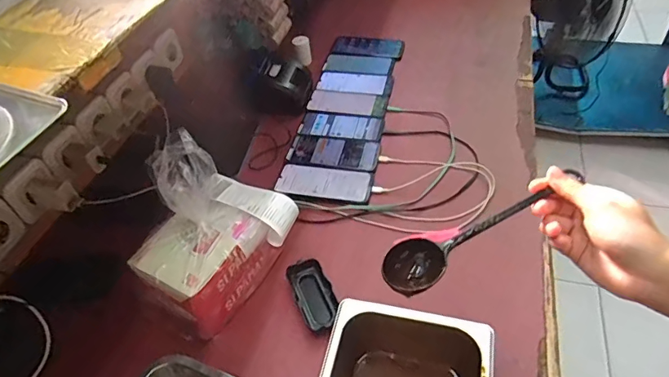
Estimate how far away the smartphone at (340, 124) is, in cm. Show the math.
Edges: (300, 124), (382, 131)
True size across the view ≈ 16.4 cm
Size in pixels = √((382 - 300)² + (131 - 124)²) = 82 px
Focal length ≈ 460 px
Distance = focal length · true size / size in pixels = 460 · 16.4 / 82 = 92.0 cm
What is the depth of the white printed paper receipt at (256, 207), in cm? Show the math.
Edges: (214, 175), (288, 233)
True size across the view ≈ 13.0 cm
Size in pixels = √((288 - 214)² + (233 - 175)²) = 94 px
Distance = focal length · true size / size in pixels = 460 · 13.0 / 94 = 63.6 cm
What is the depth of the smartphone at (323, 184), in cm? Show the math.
Edges: (277, 179), (371, 189)
True size across the view ≈ 16.6 cm
Size in pixels = √((371 - 277)² + (189 - 179)²) = 95 px
Distance = focal length · true size / size in pixels = 460 · 16.6 / 95 = 80.4 cm
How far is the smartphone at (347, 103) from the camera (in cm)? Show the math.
Edges: (309, 100), (386, 107)
True size across the view ≈ 16.2 cm
Size in pixels = √((386 - 309)² + (107 - 100)²) = 77 px
Distance = focal length · true size / size in pixels = 460 · 16.2 / 77 = 96.8 cm
